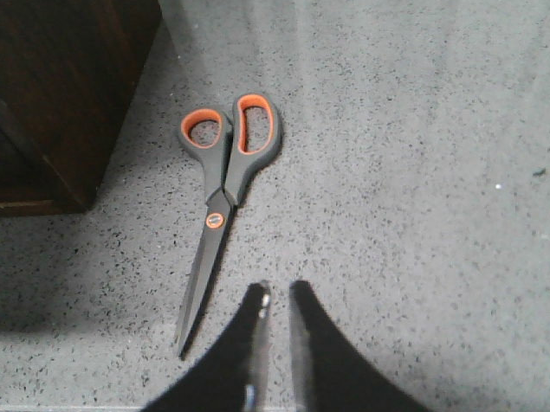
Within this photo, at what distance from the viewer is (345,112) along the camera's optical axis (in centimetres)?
32.1

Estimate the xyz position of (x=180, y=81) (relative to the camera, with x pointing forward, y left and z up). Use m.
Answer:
(0.370, 0.082, 0.108)

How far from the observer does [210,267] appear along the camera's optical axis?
0.805ft

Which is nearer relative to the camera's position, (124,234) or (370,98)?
(124,234)

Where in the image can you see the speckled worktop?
(415,189)

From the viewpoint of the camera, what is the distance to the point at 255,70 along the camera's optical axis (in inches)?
14.46

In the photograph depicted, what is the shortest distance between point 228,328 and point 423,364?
15.0 centimetres

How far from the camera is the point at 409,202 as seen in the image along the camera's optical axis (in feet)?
0.863

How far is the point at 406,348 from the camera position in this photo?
0.694ft

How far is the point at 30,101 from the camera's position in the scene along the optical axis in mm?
234

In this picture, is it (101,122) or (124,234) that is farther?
(101,122)

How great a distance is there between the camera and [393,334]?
217 millimetres

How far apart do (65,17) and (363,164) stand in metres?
0.213

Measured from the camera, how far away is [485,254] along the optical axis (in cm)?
23.6

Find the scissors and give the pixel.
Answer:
(219, 202)

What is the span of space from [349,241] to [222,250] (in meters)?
0.077

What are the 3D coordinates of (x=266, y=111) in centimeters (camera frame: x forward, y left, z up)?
(33.2, 0.7, 7.5)

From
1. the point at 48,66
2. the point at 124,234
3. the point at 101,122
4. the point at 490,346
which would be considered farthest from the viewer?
the point at 101,122

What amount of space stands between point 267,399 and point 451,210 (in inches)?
5.92
